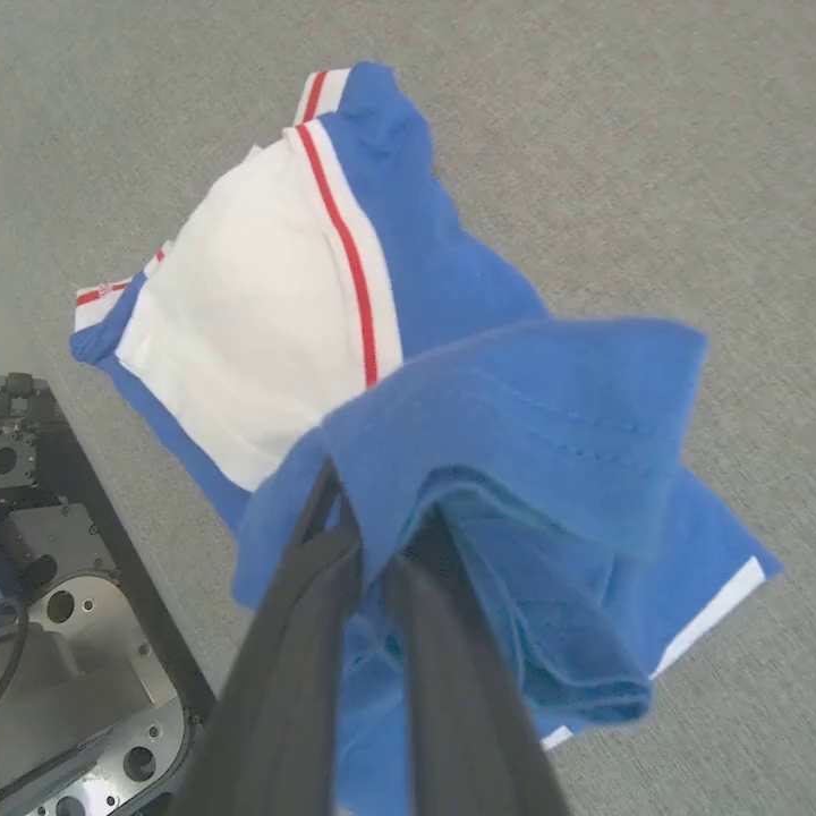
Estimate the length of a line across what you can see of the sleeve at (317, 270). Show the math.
Physical span ≈ 16.3 cm
Edges: (128, 399), (442, 186)
Apparent span = √((442 − 128)² + (399 − 186)²) = 379 px
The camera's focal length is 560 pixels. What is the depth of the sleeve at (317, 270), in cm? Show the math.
Distance = focal length × physical span ÷ apparent span = 560 × 16.3 ÷ 379 = 24.1 cm
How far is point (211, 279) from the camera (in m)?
0.230
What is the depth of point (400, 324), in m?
0.211
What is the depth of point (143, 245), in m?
0.271
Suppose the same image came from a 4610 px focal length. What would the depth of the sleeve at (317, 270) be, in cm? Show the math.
Distance = focal length × physical span ÷ apparent span = 4610 × 16.3 ÷ 379 = 198.3 cm
